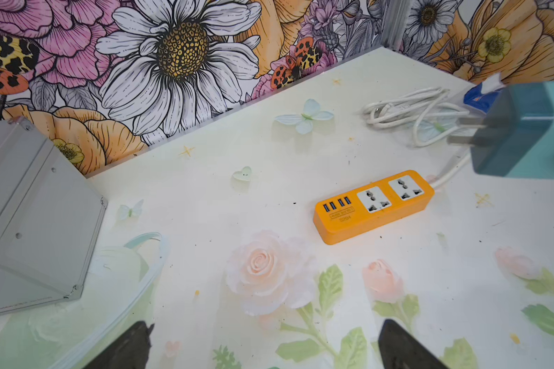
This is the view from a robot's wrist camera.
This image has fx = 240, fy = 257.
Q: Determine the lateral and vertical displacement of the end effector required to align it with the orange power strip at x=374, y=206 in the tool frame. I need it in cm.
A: Right 14.4 cm, down 5.9 cm
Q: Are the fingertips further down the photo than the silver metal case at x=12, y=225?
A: Yes
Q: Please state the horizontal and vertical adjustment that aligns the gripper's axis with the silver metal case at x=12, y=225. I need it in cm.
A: Left 26.4 cm, down 4.2 cm
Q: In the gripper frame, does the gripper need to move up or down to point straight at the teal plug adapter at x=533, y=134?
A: Up
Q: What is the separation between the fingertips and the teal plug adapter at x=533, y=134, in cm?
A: 14.2 cm
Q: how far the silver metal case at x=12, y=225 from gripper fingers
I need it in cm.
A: 30.5 cm
